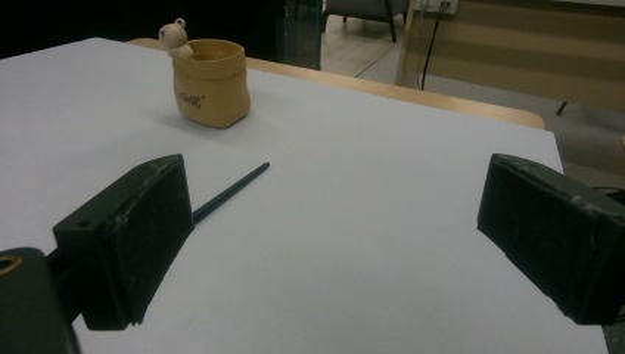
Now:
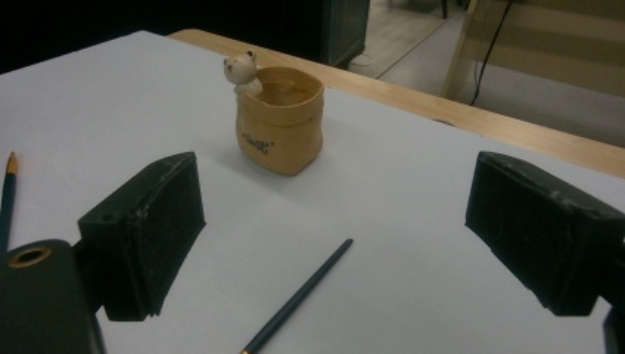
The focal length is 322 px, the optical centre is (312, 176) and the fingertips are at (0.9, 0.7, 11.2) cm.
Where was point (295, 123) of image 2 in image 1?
[220, 77]
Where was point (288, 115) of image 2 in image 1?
[212, 69]
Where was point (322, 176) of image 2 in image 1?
[251, 128]
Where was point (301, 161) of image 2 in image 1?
[231, 115]
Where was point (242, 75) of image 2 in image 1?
[173, 39]
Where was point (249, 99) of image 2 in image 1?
[181, 59]
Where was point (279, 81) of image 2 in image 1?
[210, 53]
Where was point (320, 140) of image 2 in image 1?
[247, 98]
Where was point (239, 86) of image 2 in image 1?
[172, 49]
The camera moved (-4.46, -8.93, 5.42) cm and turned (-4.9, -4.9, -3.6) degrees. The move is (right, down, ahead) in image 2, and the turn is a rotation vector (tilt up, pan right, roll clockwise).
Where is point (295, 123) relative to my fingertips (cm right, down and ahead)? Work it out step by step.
Same point in image 1: (220, 77)
Lens distortion: small
Corrected for the turn = (220, 77) rotated by (4.9, 4.9, 3.6) degrees = (254, 43)
Disparity in y = 43 - 123 = -80 px
Pixels from centre = 43 - 176 = -133 px
Depth = (focal length · move down - pixels from centre · move ahead) / disparity = (322 · (-8.93) - (-133) · 5.42) / (-80) = (-2875.46 - (-720.86)) / (-80) = -2154.6 / (-80) = 26.9 cm
Right of the camera = (x - centre x) · depth / focal length = (295 - 312) · 26.9 / 322 = -1.4 cm
Down from the camera = (y - centre y) · depth / focal length = (123 - 176) · 26.9 / 322 = -4.4 cm
From the fingertips = (right, down, depth) - fingertips = (-1.4, -4.4, 26.9) - (0.9, 0.7, 11.2) = (-2.3, -5.1, 15.7) cm
Between the fingers? no
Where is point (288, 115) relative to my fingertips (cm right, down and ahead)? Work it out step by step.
Same point in image 1: (212, 69)
Lens distortion: small
Corrected for the turn = (212, 69) rotated by (4.9, 4.9, 3.6) degrees = (246, 35)
Disparity in y = 35 - 115 = -80 px
Pixels from centre = 35 - 176 = -141 px
Depth = (focal length · move down - pixels from centre · move ahead) / disparity = (322 · (-8.93) - (-141) · 5.42) / (-80) = (-2875.46 - (-764.22)) / (-80) = -2111.24 / (-80) = 26.4 cm
Right of the camera = (x - centre x) · depth / focal length = (288 - 312) · 26.4 / 322 = -2.0 cm
Down from the camera = (y - centre y) · depth / focal length = (115 - 176) · 26.4 / 322 = -5.0 cm
From the fingertips = (right, down, depth) - fingertips = (-2.0, -5.0, 26.4) - (0.9, 0.7, 11.2) = (-2.9, -5.7, 15.2) cm
Between the fingers? no
